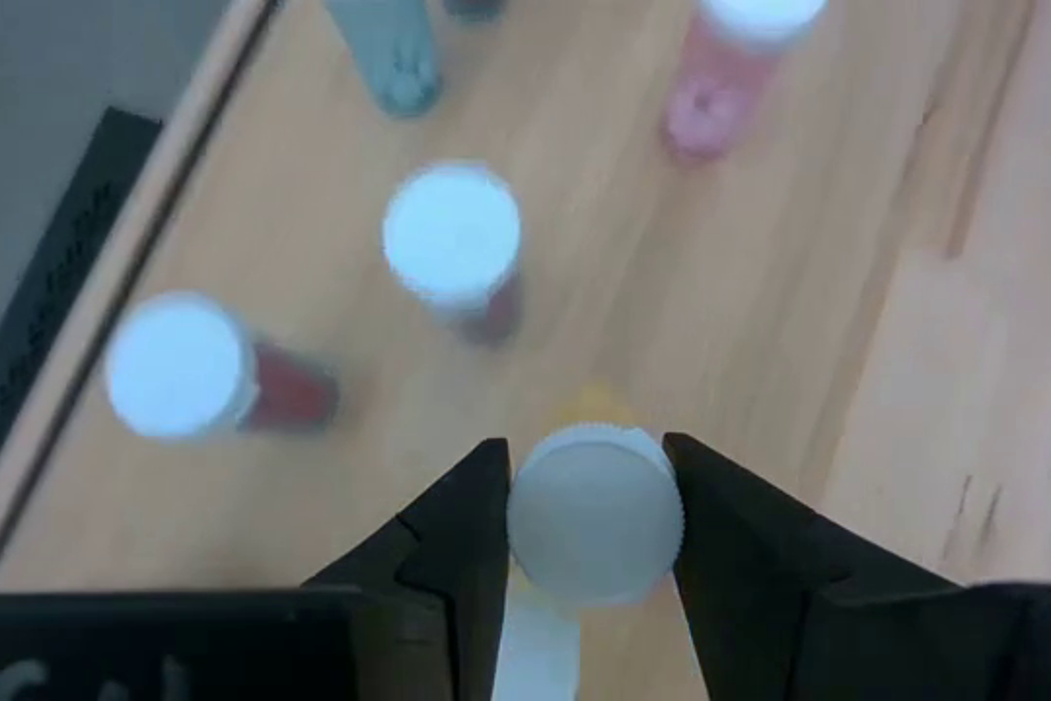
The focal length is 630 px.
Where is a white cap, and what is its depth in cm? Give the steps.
Position in the image: (592, 497)
Edges: (595, 425), (595, 604)
Size in pixels = 604 − 425 = 179 px
Physical size ≈ 2.6 cm
Depth = focal length × physical size / size in pixels = 630 × 2.6 / 179 = 9.2 cm
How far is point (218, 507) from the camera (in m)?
0.172
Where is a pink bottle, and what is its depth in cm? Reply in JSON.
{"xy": [732, 67], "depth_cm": 14.4}
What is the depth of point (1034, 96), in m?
0.233
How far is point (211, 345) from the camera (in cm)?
11.7
